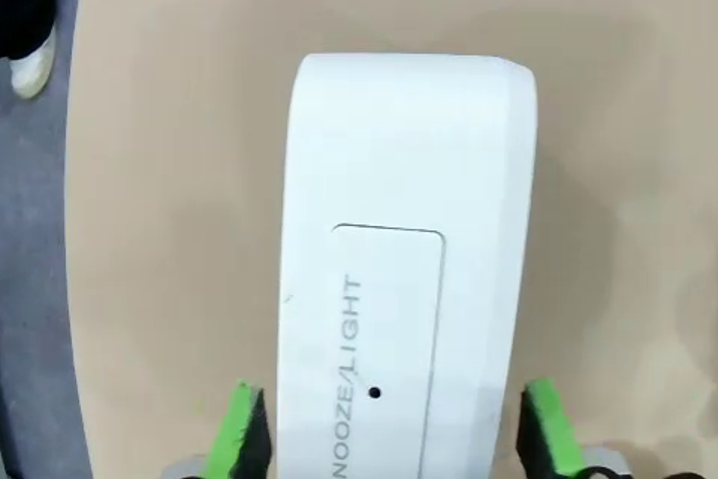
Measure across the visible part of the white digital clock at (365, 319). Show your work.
Actual span ≈ 4.6 cm
Edge pixels: (279, 314), (513, 330)
Span in the image = √((513 − 279)² + (330 − 314)²) = 235 px
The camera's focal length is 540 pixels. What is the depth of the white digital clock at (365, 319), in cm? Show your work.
Distance from the camera = focal length × actual span / span in the image = 540 × 4.6 / 235 = 10.6 cm
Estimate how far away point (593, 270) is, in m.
0.174
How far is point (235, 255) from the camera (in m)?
0.178
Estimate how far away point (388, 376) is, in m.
0.104
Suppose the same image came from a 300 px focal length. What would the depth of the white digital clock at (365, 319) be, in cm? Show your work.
Distance from the camera = focal length × actual span / span in the image = 300 × 4.6 / 235 = 5.9 cm
